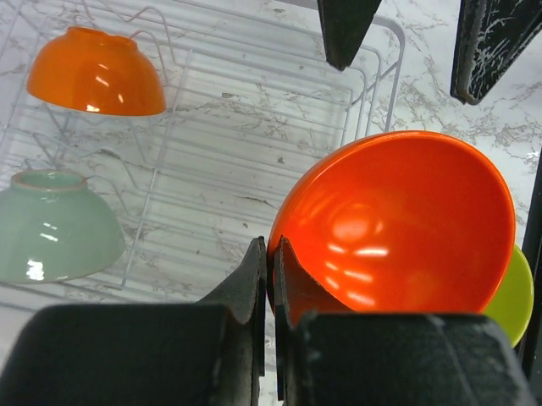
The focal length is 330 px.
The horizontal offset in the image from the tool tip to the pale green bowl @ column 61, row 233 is 0.16 metres to the left.
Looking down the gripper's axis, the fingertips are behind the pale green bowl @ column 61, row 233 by 0.06 metres.
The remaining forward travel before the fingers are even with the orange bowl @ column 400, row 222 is 0.02 metres.
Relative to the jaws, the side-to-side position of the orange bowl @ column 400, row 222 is 0.07 metres to the right.
